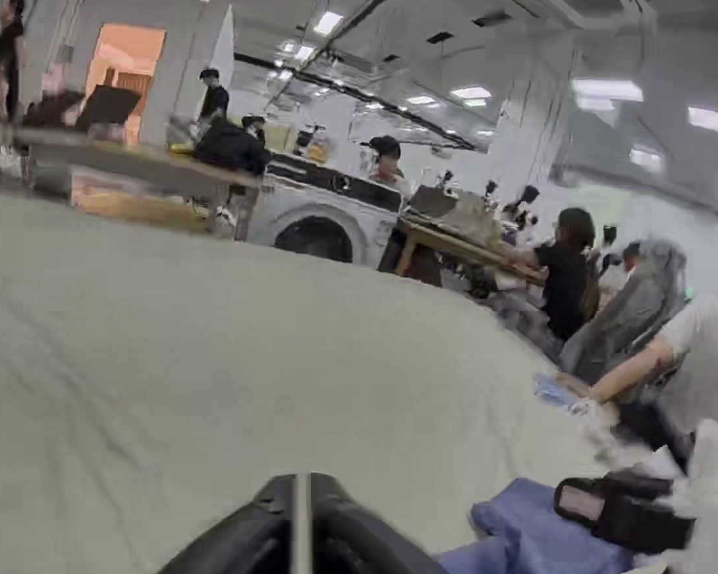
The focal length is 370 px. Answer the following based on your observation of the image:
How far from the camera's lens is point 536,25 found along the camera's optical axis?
18.697 ft

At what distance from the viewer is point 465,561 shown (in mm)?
290

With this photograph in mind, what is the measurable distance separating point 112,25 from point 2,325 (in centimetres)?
661.3

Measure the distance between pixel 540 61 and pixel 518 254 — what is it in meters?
6.363

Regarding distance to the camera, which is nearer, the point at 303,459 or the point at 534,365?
the point at 303,459

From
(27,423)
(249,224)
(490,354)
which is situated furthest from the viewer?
(249,224)

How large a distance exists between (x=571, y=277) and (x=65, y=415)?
71.96 inches

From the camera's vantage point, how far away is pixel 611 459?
621 millimetres

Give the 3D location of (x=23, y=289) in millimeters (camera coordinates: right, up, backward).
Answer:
(-471, 5, -383)

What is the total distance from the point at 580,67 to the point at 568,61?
35.5 cm

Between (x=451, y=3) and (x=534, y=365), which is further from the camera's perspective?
(x=451, y=3)

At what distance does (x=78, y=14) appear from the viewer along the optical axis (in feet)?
11.928

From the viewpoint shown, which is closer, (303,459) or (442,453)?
(303,459)

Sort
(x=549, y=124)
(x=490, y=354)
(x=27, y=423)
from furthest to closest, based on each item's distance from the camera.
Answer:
(x=549, y=124) > (x=490, y=354) > (x=27, y=423)

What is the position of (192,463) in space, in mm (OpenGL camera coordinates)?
(-144, -157, -283)

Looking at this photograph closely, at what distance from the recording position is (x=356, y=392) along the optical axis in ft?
1.694

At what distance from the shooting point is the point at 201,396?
1.215 feet

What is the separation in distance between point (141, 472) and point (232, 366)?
213 mm

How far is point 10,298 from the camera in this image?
1.145 feet

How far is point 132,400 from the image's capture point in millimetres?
314

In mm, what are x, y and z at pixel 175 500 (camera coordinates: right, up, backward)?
(-141, -171, -240)

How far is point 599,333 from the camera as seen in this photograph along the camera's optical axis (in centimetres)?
131.0

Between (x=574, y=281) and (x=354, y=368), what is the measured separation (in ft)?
4.651
